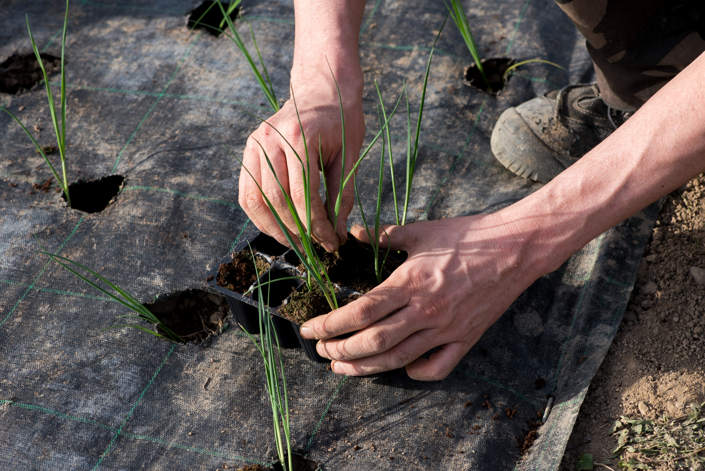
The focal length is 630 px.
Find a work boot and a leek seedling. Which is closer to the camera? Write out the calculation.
Work boot: at (553, 131), depth ≈ 73.1 cm
Leek seedling: at (306, 226), depth ≈ 51.2 cm
Compare the depths: 51.2 < 73.1
Answer: leek seedling
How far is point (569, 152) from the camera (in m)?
0.728
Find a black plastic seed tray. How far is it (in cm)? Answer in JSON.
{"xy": [276, 291], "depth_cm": 57.8}
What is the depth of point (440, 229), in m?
0.527
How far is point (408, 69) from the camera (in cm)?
83.4
